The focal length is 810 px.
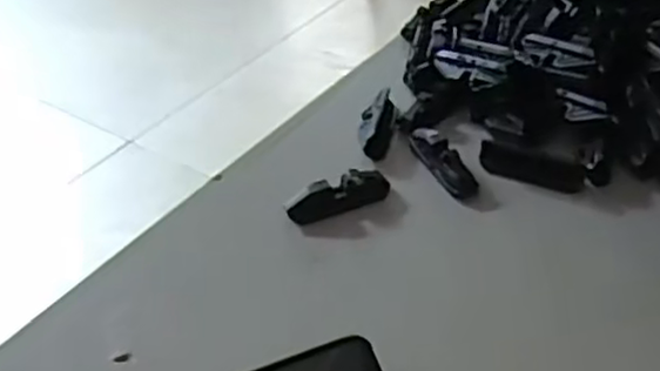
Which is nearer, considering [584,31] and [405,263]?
[405,263]

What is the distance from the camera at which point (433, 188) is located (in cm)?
56.0

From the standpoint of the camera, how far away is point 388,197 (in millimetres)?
559

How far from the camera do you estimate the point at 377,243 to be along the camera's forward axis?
52.6cm

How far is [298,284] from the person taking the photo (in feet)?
1.648

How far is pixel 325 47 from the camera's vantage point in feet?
6.284

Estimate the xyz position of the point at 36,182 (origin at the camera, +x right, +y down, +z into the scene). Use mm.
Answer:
(-687, -7, 1893)

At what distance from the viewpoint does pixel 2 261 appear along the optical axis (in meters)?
1.730

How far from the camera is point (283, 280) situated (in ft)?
1.656

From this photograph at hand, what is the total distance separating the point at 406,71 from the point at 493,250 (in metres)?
0.216

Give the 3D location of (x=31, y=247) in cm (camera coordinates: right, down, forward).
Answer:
(-65.0, 13.4, 175.3)

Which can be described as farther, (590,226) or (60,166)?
(60,166)

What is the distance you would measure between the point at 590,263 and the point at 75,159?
1.627 m

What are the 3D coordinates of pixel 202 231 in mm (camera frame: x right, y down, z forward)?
(-84, 30, 529)

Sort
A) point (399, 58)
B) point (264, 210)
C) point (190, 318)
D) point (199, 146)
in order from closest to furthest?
point (190, 318) → point (264, 210) → point (399, 58) → point (199, 146)

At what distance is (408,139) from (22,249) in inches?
53.82

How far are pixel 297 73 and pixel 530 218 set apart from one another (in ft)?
4.431

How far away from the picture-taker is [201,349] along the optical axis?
47.4 centimetres

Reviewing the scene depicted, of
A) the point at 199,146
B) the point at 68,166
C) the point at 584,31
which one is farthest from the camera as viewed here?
the point at 68,166

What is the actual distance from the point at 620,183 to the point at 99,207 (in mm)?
1118

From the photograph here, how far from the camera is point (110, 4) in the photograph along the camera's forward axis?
2.543m

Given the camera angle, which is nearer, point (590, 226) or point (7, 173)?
point (590, 226)

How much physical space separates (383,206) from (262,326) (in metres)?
0.126
